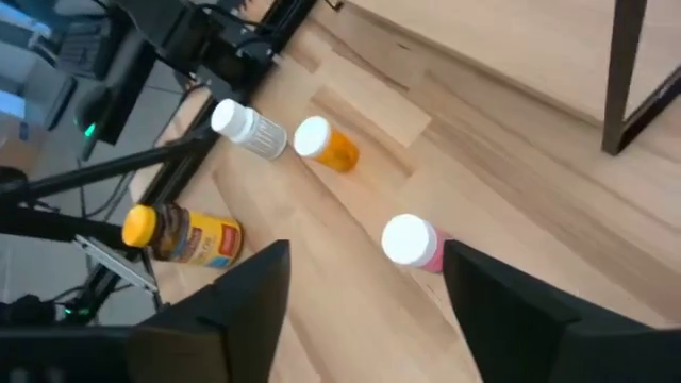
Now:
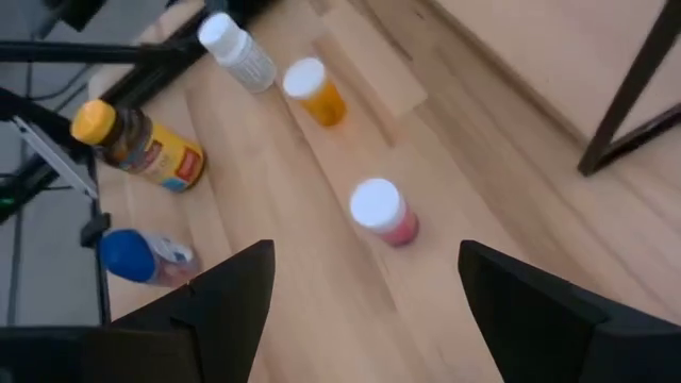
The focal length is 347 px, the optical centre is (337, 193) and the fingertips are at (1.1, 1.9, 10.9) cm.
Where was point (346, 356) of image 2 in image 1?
out of view
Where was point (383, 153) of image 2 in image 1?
[404, 183]
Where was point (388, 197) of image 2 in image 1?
[417, 230]
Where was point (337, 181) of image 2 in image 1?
[368, 222]
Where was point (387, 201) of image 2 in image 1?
[417, 235]
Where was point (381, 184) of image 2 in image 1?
[407, 219]
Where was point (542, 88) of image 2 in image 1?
[540, 86]
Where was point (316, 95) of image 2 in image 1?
[327, 147]
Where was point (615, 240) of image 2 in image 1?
[669, 214]
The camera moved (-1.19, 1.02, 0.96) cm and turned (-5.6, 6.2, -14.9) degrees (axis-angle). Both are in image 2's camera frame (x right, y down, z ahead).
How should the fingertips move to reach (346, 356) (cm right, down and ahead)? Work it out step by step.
In image 1: out of view, so can't triangulate
Estimated depth ~ 30.2 cm
Right of the camera = (x - centre x) * depth / focal length = (346 - 337) * 30.2 / 347 = 0.8 cm
Down from the camera = (y - centre y) * depth / focal length = (356 - 193) * 30.2 / 347 = 14.2 cm
From the fingertips = (right, down, depth) - fingertips = (0.8, 14.2, 30.2) - (1.1, 1.9, 10.9) = (-0.3, 12.3, 19.3) cm
Between the fingers? no
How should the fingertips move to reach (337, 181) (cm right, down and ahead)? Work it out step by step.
In image 1: (368, 222)
Lens distortion: small, but there's too little parallax to triangulate reliably
Estimated depth ~ 36.6 cm
Right of the camera = (x - centre x) * depth / focal length = (337 - 337) * 36.6 / 347 = 0.0 cm
Down from the camera = (y - centre y) * depth / focal length = (181 - 193) * 36.6 / 347 = -1.3 cm
From the fingertips = (right, down, depth) - fingertips = (0.0, -1.3, 36.6) - (1.1, 1.9, 10.9) = (-1.1, -3.2, 25.7) cm
Between the fingers? no
